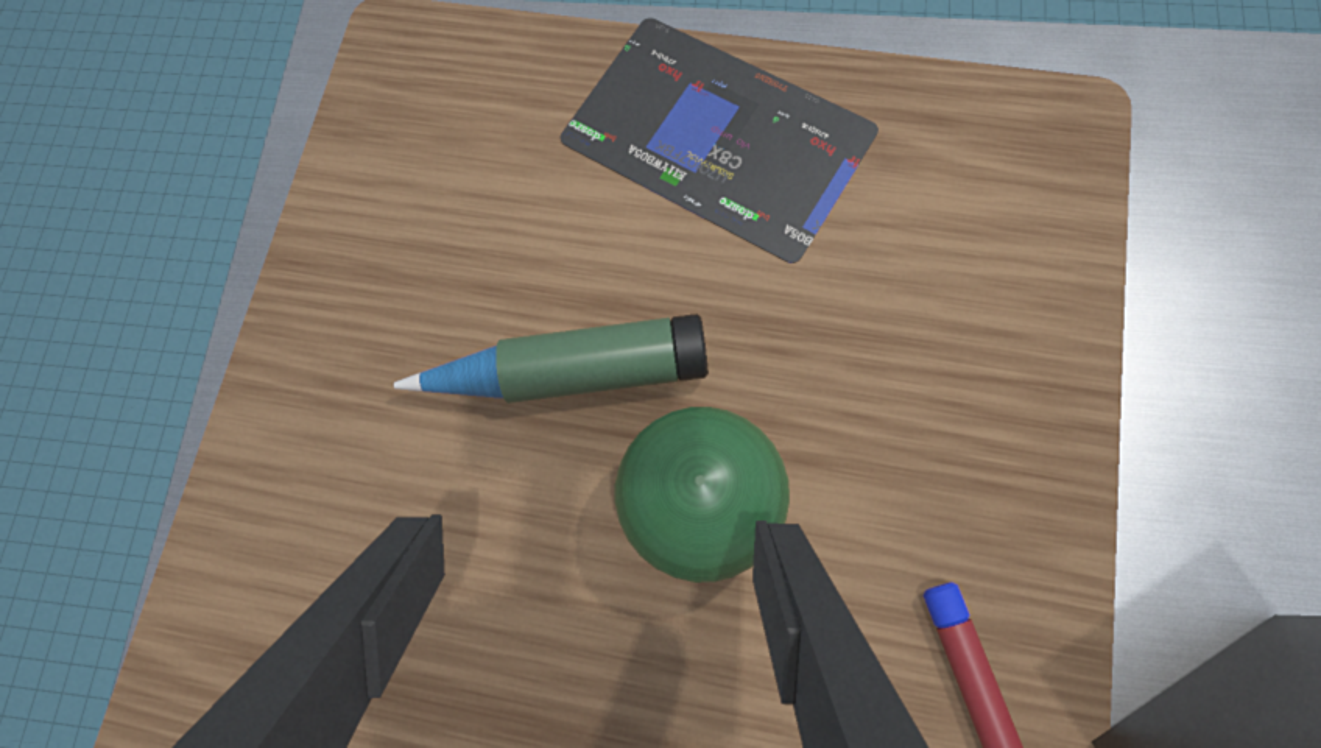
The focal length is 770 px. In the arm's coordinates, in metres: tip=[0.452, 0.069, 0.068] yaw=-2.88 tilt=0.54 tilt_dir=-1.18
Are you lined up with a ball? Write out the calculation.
Ball: pixel (700, 493)
Spot straight below the gripper: (628, 559)
Gap right in the picture ≈ 0.020 m
Gap up in the picture ≈ 0.012 m
Picture right, in the arm's axes = (cos(yaw), sin(yaw)) = (cos(-2.88), sin(-2.88)) = (-0.966, -0.259)
Picture up, in the arm's axes = (-sin(yaw), cos(yaw)) = (0.259, -0.966)
Move = gap right × picture right + gap up × picture up = 0.020 × (-0.966, -0.259) + 0.012 × (0.259, -0.966) = (-0.016, -0.017) m
New position = tip + move = (0.452, 0.069) + (-0.016, -0.017) = (0.436, 0.052) m
Distance to move = √((-0.016)² + (-0.017)²) = 0.023 m
Lined up (within 0.02 m)? 0.023 ≥ 0.02, so no
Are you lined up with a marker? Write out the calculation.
Marker: pixel (575, 362)
Spot straight below the gripper: (628, 559)
Gap right in the picture ≈ -0.013 m
Gap up in the picture ≈ 0.050 m
Picture right, in the arm's axes = (cos(yaw), sin(yaw)) = (cos(-2.88), sin(-2.88)) = (-0.966, -0.259)
Picture up, in the arm's axes = (-sin(yaw), cos(yaw)) = (0.259, -0.966)
Move = gap right × picture right + gap up × picture up = -0.013 × (-0.966, -0.259) + 0.050 × (0.259, -0.966) = (0.026, -0.045) m
New position = tip + move = (0.452, 0.069) + (0.026, -0.045) = (0.478, 0.024) m
Distance to move = √(0.026² + (-0.045)²) = 0.052 m
Lined up (within 0.02 m)? 0.052 ≥ 0.02, so no
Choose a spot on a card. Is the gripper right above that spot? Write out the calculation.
Card: pixel (720, 137)
Spot straight below the gripper: (628, 559)
Gap right in the picture ≈ 0.026 m
Gap up in the picture ≈ 0.129 m
Picture right, in the arm's axes = (cos(yaw), sin(yaw)) = (cos(-2.88), sin(-2.88)) = (-0.966, -0.259)
Picture up, in the arm's axes = (-sin(yaw), cos(yaw)) = (0.259, -0.966)
Move = gap right × picture right + gap up × picture up = 0.026 × (-0.966, -0.259) + 0.129 × (0.259, -0.966) = (0.008, -0.131) m
New position = tip + move = (0.452, 0.069) + (0.008, -0.131) = (0.460, -0.062) m
Distance to move = √(0.008² + (-0.131)²) = 0.131 m
Lined up (within 0.02 m)? 0.131 ≥ 0.02, so no
